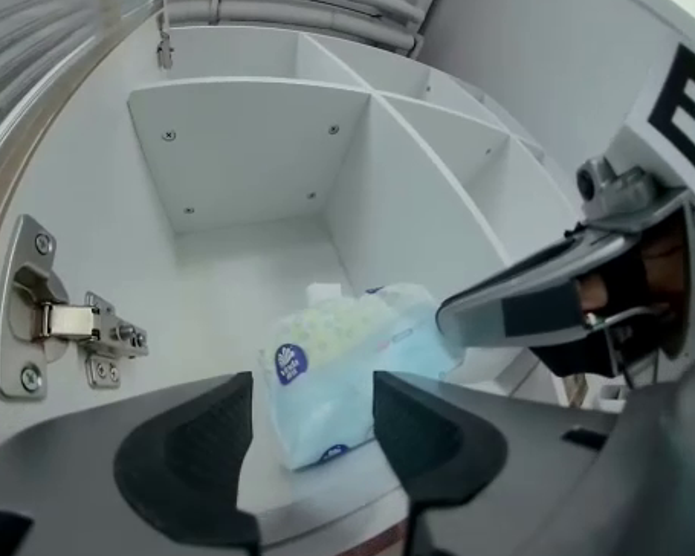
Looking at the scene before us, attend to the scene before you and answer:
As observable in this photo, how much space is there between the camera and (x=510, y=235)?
0.503m

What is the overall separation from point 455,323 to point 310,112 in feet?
0.875

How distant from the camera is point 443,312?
0.430 ft

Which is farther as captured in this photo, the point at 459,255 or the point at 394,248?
the point at 394,248

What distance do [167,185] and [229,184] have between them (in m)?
0.085

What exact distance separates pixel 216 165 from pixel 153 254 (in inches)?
5.33

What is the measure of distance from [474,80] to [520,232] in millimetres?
1014

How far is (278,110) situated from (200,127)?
0.089 metres

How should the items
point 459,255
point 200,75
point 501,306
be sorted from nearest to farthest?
point 501,306, point 459,255, point 200,75

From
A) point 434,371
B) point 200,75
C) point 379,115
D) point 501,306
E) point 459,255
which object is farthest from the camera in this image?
point 200,75

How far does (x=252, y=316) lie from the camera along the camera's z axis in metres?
0.322

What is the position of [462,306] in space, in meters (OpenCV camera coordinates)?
(0.061, 0.015, 0.119)

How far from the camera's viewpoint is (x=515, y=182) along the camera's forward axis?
45.7 cm

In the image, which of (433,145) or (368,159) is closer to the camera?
(368,159)

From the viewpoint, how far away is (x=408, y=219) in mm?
252

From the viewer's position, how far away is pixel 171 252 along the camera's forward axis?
0.271 meters

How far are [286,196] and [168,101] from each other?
8.75 inches

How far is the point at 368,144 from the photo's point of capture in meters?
0.273

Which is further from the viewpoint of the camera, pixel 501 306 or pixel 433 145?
pixel 433 145

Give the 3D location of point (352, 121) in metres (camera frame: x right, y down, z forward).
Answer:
(0.011, -0.206, 0.267)

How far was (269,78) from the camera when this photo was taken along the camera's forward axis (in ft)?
0.597

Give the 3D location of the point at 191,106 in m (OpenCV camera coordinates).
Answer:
(-0.151, -0.172, 0.162)

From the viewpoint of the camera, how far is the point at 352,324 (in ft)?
0.443
